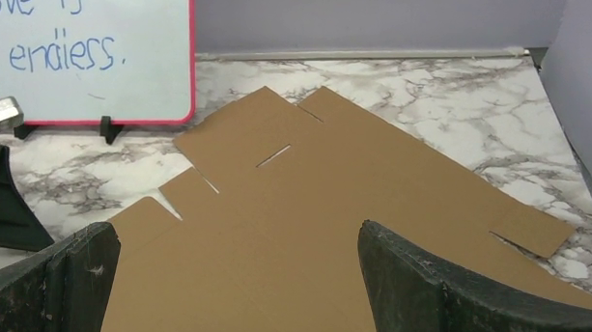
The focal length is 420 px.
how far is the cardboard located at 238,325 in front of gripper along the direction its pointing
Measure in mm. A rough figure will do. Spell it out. seventy-four millimetres
